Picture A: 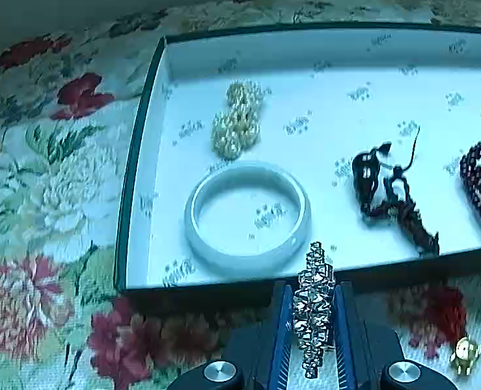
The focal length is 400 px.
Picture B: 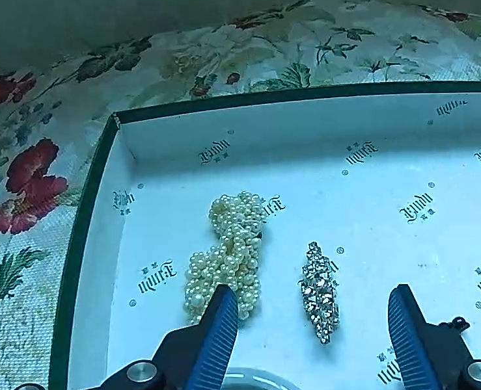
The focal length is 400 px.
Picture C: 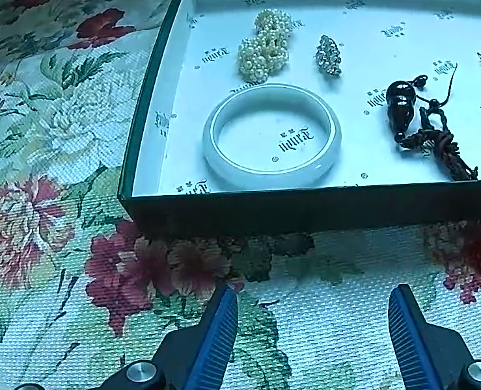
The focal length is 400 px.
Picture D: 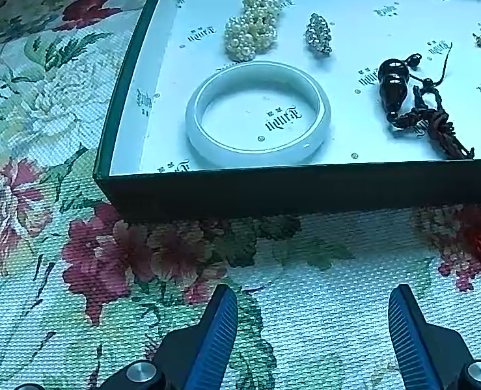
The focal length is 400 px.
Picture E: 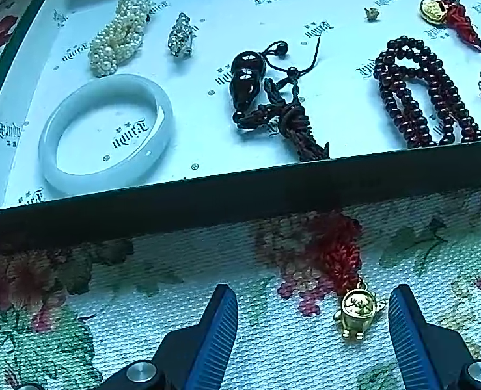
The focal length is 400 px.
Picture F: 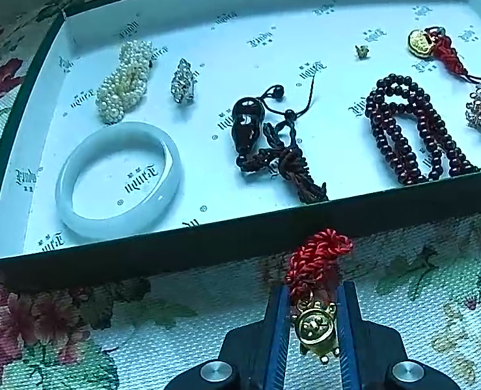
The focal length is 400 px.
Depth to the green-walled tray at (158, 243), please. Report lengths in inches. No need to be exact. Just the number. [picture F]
6
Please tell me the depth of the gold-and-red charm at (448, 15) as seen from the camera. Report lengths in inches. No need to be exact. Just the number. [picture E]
8
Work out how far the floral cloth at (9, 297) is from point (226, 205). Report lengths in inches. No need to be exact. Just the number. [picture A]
6
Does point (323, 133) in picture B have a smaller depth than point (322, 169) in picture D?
No.
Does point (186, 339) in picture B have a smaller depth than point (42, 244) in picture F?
Yes.
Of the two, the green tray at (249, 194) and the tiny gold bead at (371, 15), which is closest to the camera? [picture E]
green tray
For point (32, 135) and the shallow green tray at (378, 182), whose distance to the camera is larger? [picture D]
point (32, 135)
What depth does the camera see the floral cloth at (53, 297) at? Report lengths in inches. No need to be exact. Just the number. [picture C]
7
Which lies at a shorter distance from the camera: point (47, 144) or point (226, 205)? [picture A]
point (226, 205)
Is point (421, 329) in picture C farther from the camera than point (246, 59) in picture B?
No.
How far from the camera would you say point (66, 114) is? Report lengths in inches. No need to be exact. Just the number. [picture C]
9
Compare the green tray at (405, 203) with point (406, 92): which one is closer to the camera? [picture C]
green tray at (405, 203)
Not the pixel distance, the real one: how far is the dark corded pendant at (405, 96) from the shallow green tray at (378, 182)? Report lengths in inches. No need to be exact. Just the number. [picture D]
3
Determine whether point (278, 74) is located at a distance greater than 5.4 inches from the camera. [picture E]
Yes.
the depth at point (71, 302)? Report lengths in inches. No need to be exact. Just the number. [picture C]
7
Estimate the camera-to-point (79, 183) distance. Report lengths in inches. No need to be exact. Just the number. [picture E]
6
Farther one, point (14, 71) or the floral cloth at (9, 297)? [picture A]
point (14, 71)
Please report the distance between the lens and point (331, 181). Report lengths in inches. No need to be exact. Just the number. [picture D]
6
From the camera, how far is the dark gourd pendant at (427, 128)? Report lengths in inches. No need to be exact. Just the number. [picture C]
7
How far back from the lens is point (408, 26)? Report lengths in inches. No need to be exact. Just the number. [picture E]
8
